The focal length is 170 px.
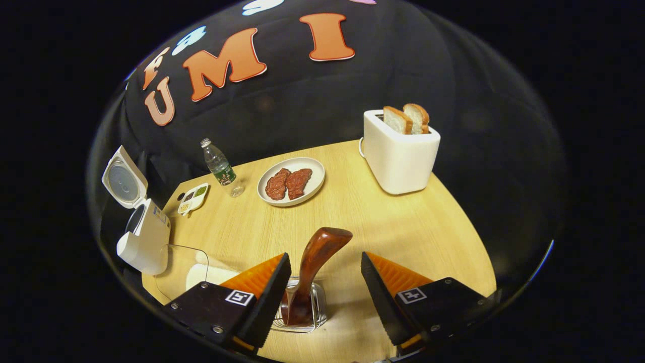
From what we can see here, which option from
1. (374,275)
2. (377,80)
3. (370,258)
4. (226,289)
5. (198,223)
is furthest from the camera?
(377,80)

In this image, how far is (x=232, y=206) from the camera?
1.455ft

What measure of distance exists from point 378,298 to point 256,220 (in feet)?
1.214

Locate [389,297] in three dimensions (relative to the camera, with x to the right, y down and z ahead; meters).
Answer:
(0.039, 0.075, 0.068)

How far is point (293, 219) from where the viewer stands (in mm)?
370

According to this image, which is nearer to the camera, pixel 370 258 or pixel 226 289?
pixel 226 289

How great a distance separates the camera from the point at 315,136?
2.075ft

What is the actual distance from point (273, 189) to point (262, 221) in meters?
0.115

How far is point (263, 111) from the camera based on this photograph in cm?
53.0

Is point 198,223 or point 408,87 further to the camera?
point 408,87

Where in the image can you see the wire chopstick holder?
[302, 315]

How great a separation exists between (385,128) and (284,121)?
0.413 m

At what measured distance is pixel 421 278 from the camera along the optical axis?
81 mm

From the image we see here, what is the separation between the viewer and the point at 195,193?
526mm

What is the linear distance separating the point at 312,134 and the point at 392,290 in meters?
0.635

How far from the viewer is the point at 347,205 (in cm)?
37.6

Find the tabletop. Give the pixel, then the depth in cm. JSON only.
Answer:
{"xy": [403, 222], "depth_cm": 30.6}

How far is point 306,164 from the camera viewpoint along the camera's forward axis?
522 millimetres

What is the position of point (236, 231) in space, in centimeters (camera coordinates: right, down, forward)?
(-22.7, 13.7, 36.2)
